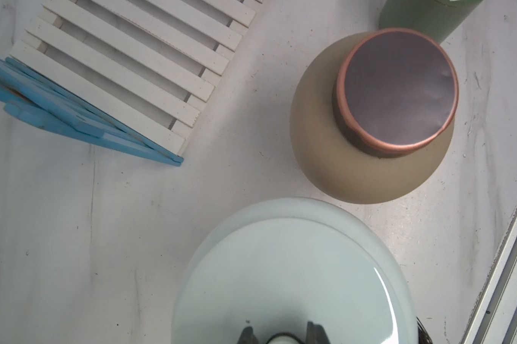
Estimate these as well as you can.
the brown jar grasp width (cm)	10.0
